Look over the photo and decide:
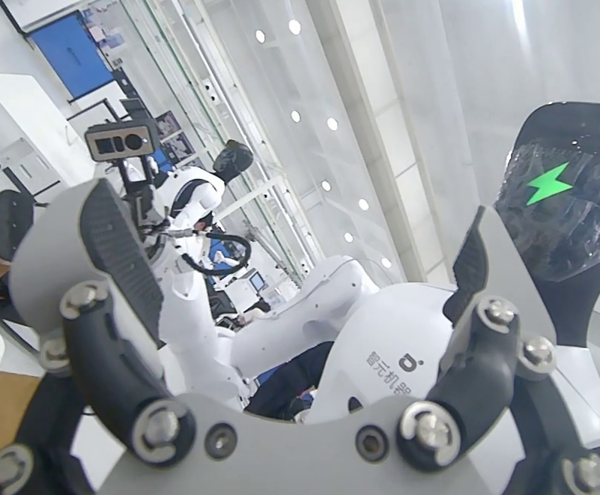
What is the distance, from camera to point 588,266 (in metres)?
0.37

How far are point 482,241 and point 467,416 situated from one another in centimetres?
5.6

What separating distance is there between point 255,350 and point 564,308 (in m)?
0.43

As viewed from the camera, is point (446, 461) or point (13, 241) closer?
point (446, 461)

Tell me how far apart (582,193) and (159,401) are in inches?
17.76

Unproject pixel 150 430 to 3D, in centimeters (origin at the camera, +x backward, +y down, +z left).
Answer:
(-6.1, 2.9, 2.4)

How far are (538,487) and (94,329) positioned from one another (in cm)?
9.1

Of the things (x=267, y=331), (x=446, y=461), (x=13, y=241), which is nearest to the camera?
(x=446, y=461)

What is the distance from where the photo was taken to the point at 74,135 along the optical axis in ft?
6.20

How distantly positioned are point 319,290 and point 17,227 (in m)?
0.43

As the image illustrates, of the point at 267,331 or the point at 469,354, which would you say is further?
the point at 267,331

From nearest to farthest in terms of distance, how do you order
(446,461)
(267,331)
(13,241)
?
1. (446,461)
2. (13,241)
3. (267,331)

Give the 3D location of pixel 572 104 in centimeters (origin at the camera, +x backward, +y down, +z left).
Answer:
(-40.1, -16.9, -32.8)

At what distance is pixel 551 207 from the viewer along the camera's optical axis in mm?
389

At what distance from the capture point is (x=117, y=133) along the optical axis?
348 millimetres

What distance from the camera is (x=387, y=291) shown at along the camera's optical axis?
0.53 meters

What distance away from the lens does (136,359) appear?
81 mm

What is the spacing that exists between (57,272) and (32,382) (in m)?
0.30

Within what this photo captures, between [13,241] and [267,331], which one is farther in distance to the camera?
[267,331]

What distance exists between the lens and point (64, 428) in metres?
0.08

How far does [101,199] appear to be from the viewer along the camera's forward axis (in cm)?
9.8

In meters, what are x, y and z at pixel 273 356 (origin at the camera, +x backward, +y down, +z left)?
(-0.623, 0.179, 0.043)

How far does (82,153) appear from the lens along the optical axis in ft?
5.97
